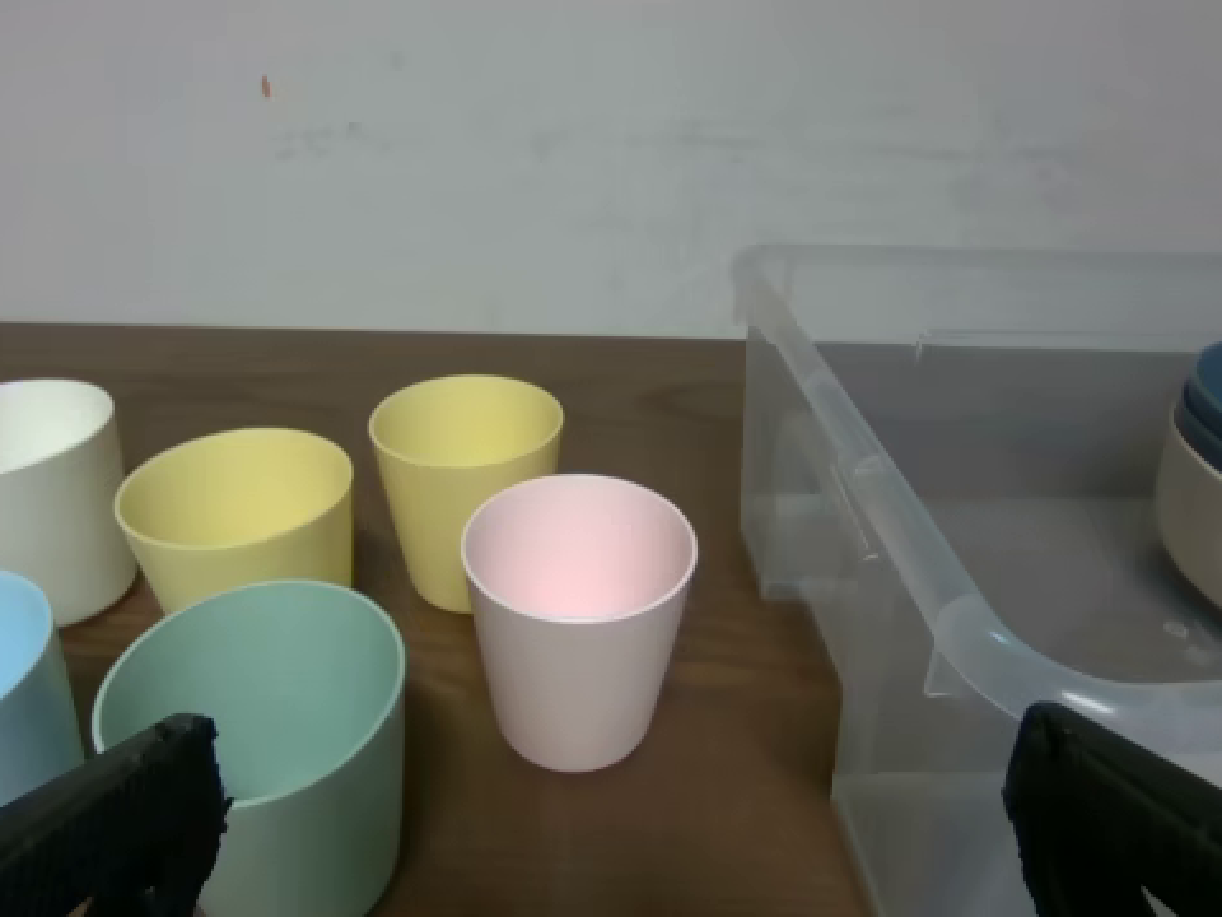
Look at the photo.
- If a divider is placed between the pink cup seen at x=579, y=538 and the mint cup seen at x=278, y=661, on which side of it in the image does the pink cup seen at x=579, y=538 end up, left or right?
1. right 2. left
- 1.
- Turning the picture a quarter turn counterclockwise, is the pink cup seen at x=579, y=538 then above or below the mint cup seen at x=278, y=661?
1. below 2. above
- 2.
